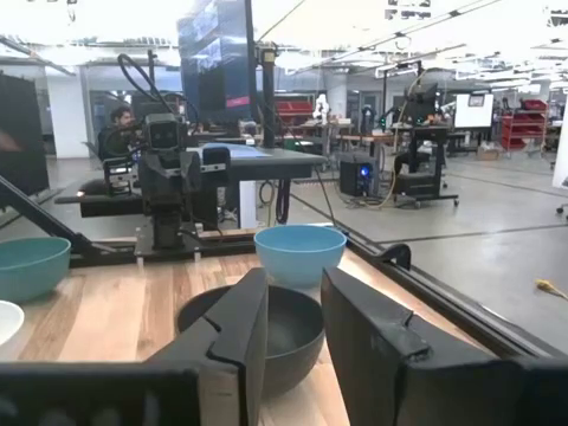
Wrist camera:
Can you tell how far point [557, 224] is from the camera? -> 4.09 m
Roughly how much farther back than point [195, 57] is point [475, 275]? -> 1.58 m
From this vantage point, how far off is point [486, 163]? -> 6.42 m
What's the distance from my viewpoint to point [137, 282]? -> 0.63 m
